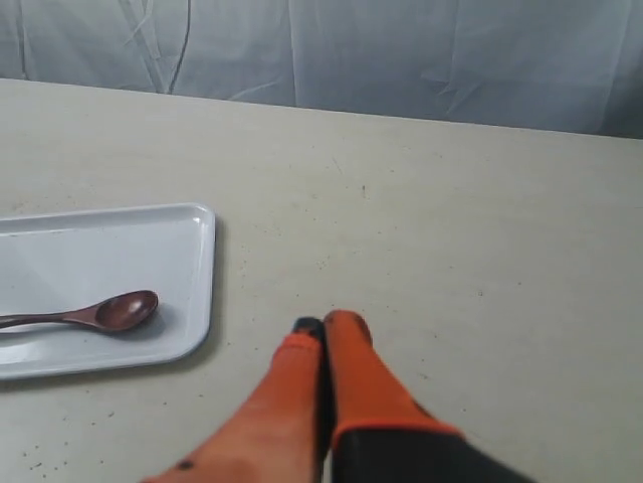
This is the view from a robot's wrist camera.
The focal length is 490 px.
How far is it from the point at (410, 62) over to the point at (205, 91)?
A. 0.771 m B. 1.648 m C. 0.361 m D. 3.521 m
C. 0.361 m
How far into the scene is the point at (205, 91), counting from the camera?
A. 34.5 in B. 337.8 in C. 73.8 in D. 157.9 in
A. 34.5 in
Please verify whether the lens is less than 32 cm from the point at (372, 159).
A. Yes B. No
B. No
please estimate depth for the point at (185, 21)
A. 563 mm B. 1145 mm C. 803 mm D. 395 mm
C. 803 mm
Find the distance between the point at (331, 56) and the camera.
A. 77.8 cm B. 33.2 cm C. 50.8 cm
A. 77.8 cm
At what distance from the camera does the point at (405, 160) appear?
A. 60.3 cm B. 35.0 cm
A. 60.3 cm
